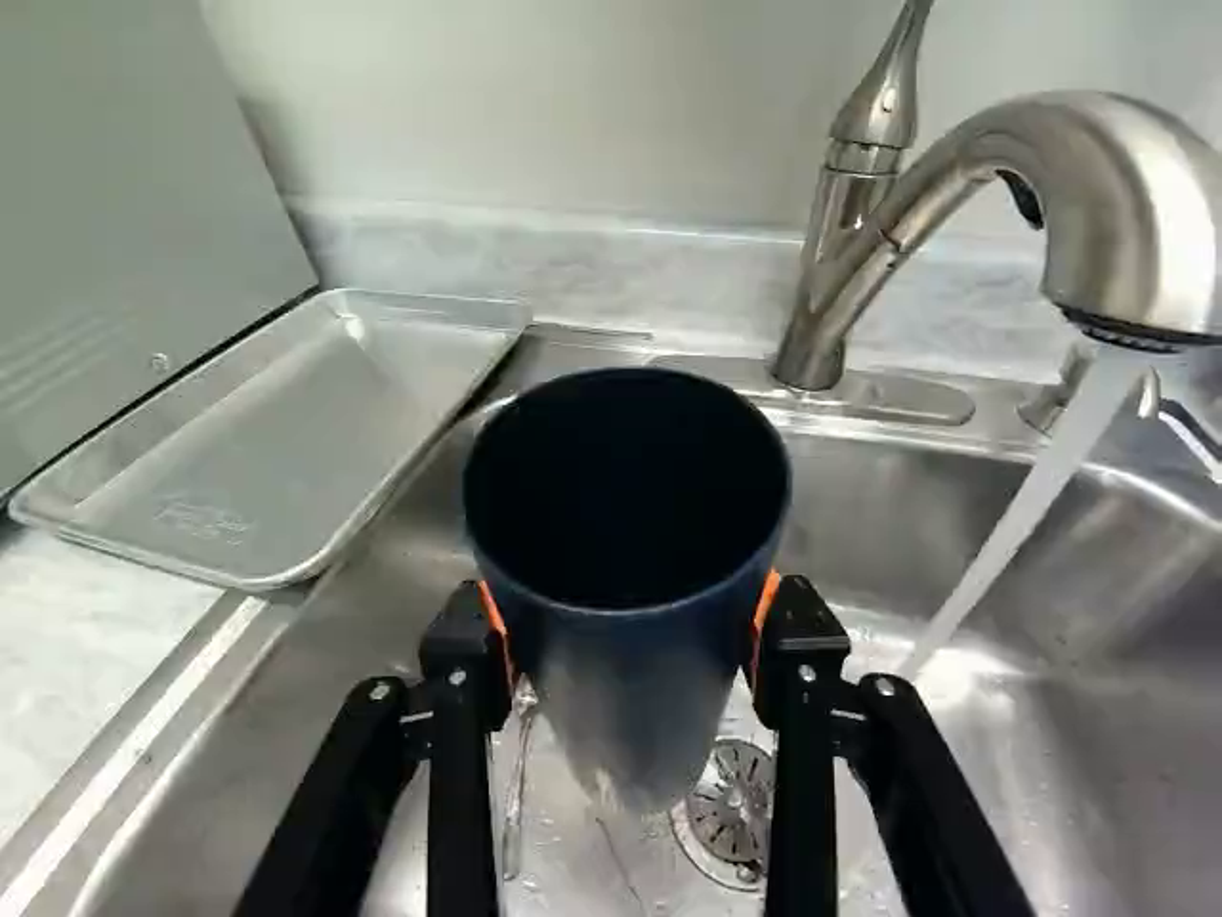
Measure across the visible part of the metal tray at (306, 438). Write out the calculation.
Real span ~ 33.2 cm
Edges: (124, 556), (516, 304)
Span in pixels = sqrt((516 - 124)**2 + (556 - 304)**2) = 466 px
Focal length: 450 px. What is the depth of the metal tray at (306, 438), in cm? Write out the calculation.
Depth = focal length * real span / span in pixels = 450 * 33.2 / 466 = 32.1 cm
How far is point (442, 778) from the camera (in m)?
0.097
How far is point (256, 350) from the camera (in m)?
0.393
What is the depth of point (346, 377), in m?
0.394
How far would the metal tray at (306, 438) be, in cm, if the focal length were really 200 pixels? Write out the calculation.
Depth = focal length * real span / span in pixels = 200 * 33.2 / 466 = 14.2 cm
